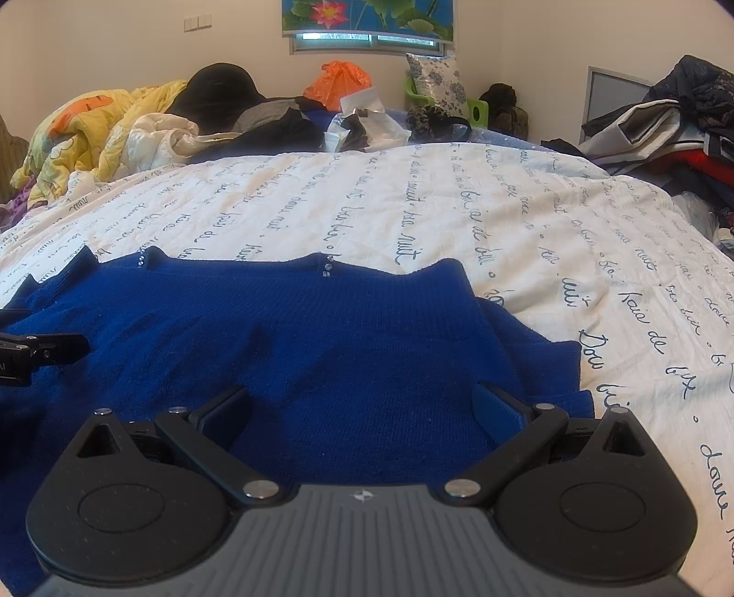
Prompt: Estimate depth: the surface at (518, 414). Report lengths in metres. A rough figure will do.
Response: 0.09 m, roughly.

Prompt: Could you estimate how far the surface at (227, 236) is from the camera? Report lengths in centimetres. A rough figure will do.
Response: That's 31 cm.

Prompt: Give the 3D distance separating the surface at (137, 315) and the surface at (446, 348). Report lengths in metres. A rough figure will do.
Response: approx 0.17 m

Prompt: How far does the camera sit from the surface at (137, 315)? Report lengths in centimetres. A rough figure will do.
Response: It's about 17 cm away.

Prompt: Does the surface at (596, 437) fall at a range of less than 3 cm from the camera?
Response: No.

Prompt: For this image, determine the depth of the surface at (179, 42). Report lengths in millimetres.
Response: It's roughly 1338 mm from the lens.

